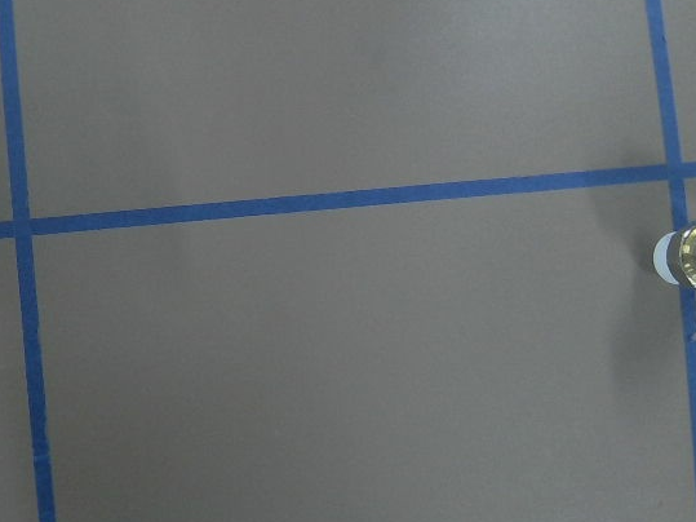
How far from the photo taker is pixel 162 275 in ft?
1.183

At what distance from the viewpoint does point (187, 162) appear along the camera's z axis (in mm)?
364

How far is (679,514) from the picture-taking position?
0.378m

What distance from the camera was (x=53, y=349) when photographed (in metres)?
0.355

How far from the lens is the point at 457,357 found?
372 mm

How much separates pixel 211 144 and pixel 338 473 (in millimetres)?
216

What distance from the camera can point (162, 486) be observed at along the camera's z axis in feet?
1.171

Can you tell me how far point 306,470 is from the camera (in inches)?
14.30

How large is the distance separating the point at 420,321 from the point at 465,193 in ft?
0.276

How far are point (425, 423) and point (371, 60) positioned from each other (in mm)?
226

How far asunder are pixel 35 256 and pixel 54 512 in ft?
0.508

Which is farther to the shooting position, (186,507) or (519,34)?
(519,34)

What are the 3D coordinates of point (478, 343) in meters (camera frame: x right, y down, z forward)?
(0.080, 0.051, 0.373)

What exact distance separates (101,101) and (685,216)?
36.8 centimetres

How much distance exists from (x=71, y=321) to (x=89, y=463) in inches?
3.41

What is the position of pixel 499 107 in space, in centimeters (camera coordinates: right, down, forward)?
(9.4, -9.5, 37.8)

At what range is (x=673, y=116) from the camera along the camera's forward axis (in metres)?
0.385

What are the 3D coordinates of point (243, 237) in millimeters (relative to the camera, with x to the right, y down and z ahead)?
(-64, -15, 365)

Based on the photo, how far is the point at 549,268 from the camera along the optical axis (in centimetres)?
37.7
